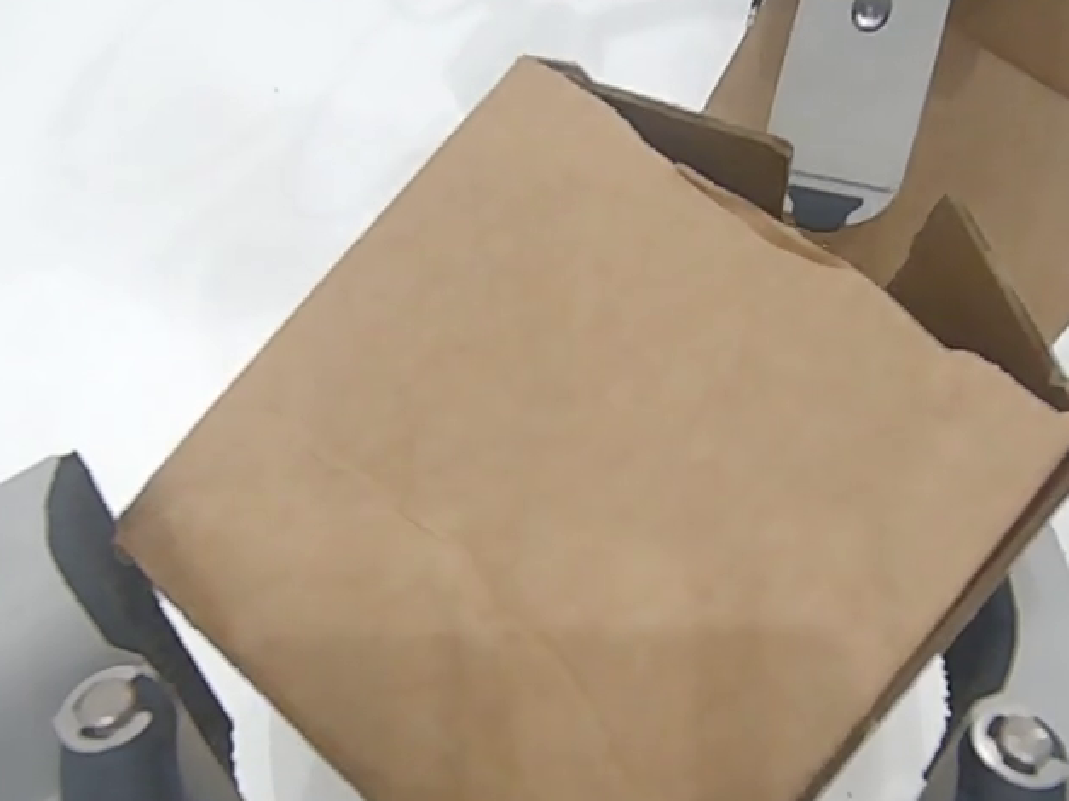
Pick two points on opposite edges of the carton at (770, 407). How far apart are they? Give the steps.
Real span ≈ 8.6 cm
Edge pixels: (449, 140), (990, 591)
Apparent span = √((990 - 449)² + (591 - 140)²) = 704 px
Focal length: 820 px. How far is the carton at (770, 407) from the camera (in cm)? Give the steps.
Depth = focal length · real span / apparent span = 820 · 8.6 / 704 = 10.0 cm
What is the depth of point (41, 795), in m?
0.080
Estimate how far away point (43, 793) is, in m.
0.081
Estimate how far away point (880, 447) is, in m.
0.095
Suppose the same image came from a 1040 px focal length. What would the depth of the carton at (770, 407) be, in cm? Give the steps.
Depth = focal length · real span / apparent span = 1040 · 8.6 / 704 = 12.7 cm
